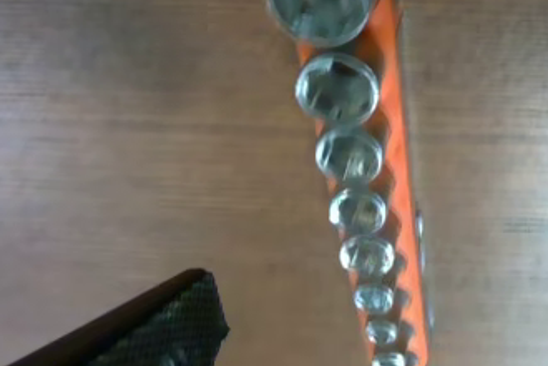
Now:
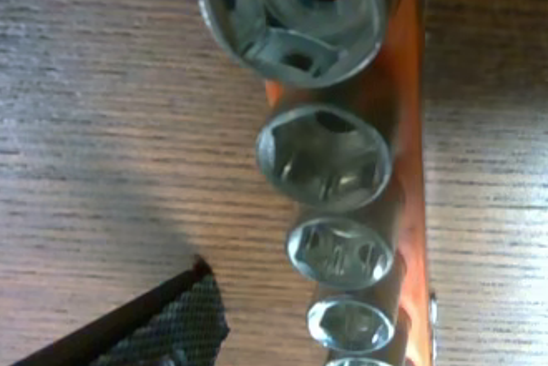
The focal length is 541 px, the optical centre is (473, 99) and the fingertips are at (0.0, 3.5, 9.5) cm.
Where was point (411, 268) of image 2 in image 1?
[398, 181]
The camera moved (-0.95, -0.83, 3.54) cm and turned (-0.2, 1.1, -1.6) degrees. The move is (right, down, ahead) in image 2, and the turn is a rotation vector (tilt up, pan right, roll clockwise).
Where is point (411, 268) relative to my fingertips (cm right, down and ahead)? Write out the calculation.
Match in image 1: (398, 181)
Lens distortion: small
Corrected for the turn = (398, 181) rotated by (0.2, -1.1, 1.6) degrees = (385, 177)
Parallax in y = 177 - 268 = -91 px
Pixels from centre = 177 - 99 = 78 px
Depth = (focal length · move down - pixels from centre · move ahead) / parallax = (541 · (-0.83) - 78 · 3.54) / (-91) = (-449.03 - 276.12) / (-91) = -725.15 / (-91) = 8.0 cm
Right of the camera = (x - centre x) · depth / focal length = (411 - 473) · 8.0 / 541 = -0.9 cm
Down from the camera = (y - centre y) · depth / focal length = (268 - 99) · 8.0 / 541 = 2.5 cm
Offset = (right, down, depth) - fingertips = (-0.9, 2.5, 8.0) - (0.0, 3.5, 9.5) = (-0.9, -1.0, -1.5) cm
Between the fingers? maybe
